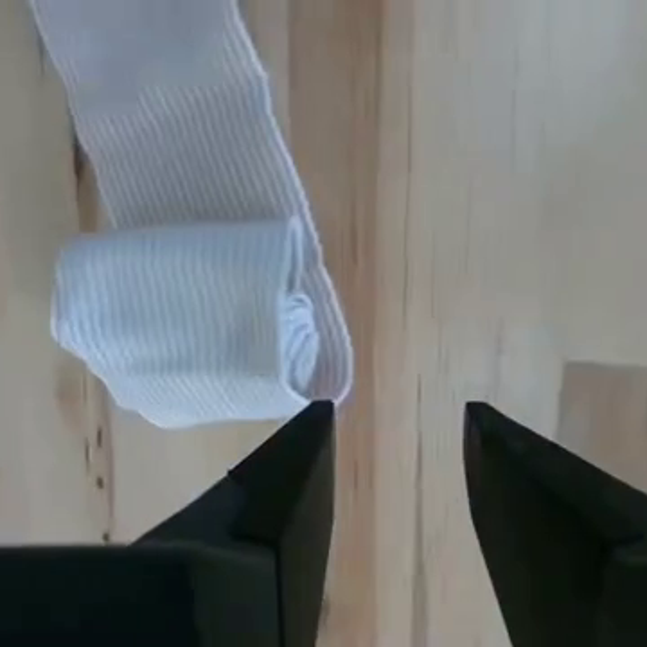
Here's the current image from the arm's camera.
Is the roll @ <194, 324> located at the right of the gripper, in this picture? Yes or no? No
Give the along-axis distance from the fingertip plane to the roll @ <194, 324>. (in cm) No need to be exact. 7
